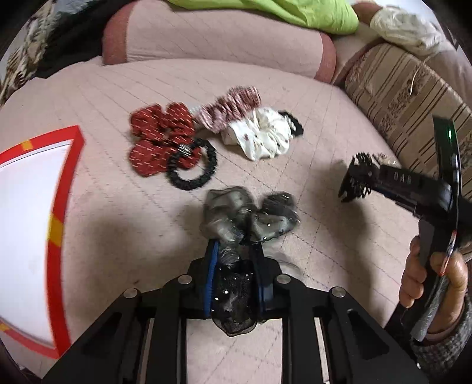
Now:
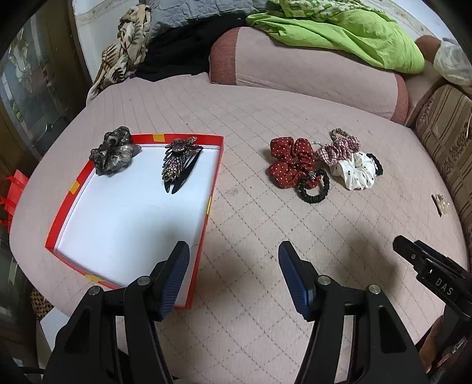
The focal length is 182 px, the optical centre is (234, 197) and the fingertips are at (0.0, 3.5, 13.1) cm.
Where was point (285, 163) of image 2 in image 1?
[146, 141]
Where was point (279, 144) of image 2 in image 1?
[138, 117]
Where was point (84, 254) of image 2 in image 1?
out of view
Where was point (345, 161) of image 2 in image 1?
[239, 123]
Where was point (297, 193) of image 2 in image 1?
[169, 179]
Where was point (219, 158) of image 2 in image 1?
[72, 154]
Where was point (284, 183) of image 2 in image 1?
[145, 170]
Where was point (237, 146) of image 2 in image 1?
[101, 132]
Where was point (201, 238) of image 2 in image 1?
[47, 271]
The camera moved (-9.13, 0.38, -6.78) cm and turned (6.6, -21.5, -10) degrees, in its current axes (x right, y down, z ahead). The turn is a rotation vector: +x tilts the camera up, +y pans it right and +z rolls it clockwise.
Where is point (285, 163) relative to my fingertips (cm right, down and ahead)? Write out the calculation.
Same point in image 1: (146, 141)
Lens distortion: too large to triangulate
Depth by eye ≈ 26.8 cm
Right of the camera ≈ 7.8 cm
Down from the camera ≈ -5.2 cm
Offset = (right, down, depth) − fingertips = (7.8, -5.2, 26.8) − (0.0, 3.5, 13.1) = (7.8, -8.7, 13.7) cm
Would the fingertips close on that exact spot? no
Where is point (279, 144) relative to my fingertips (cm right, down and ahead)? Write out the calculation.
Same point in image 1: (138, 117)
Lens distortion: too large to triangulate
Depth by eye ≈ 26.8 cm
Right of the camera ≈ 6.9 cm
Down from the camera ≈ -8.2 cm
Offset = (right, down, depth) − fingertips = (6.9, -8.2, 26.8) − (0.0, 3.5, 13.1) = (6.9, -11.7, 13.7) cm
Would the fingertips close on that exact spot? no
